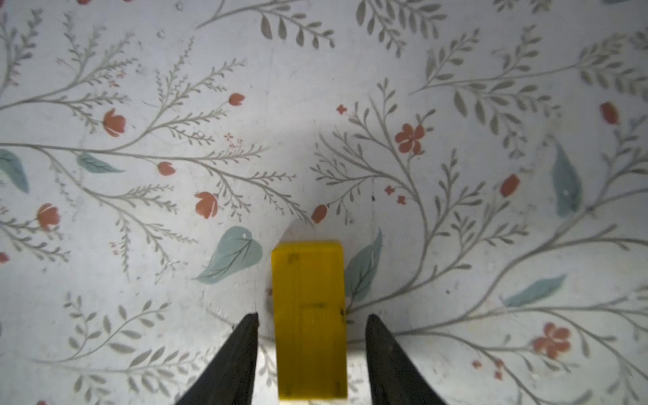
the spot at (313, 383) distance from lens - 9.4 centimetres
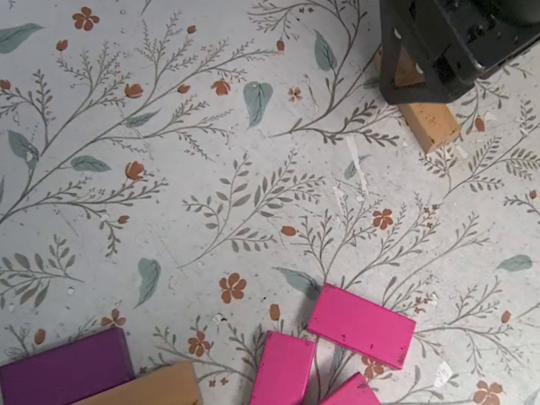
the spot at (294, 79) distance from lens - 32.5 centimetres
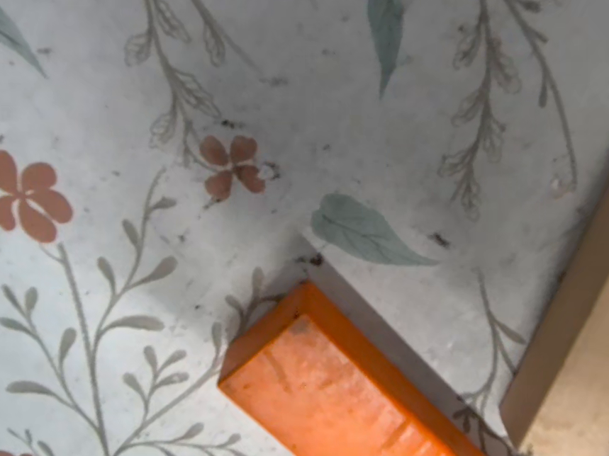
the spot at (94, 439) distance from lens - 13.4 centimetres
